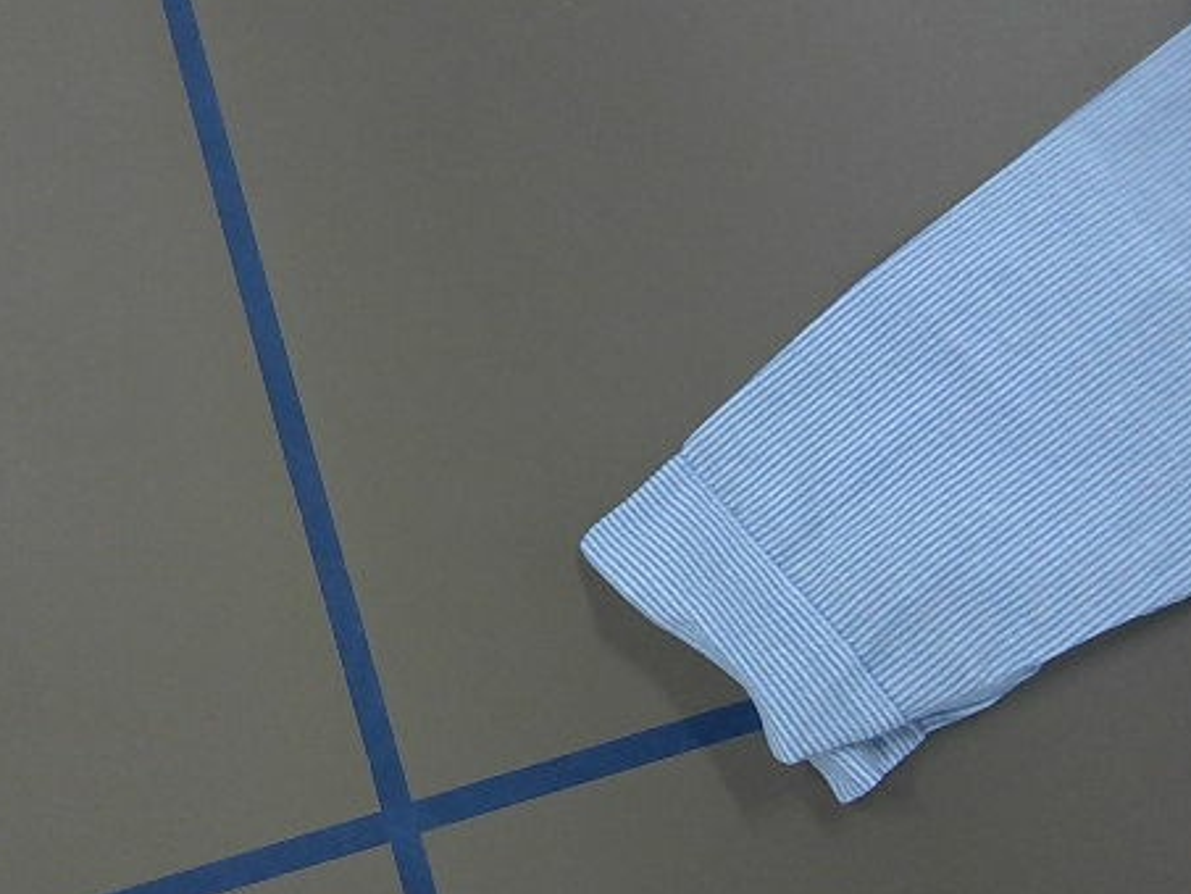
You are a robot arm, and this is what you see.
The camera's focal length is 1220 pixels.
* **the cuff at x=669, y=548 width estimate:** 3.5 centimeters
* **measured depth of the cuff at x=669, y=548:** 38.3 centimeters
* **the cuff at x=669, y=548 size along longest axis:** 9.9 centimeters
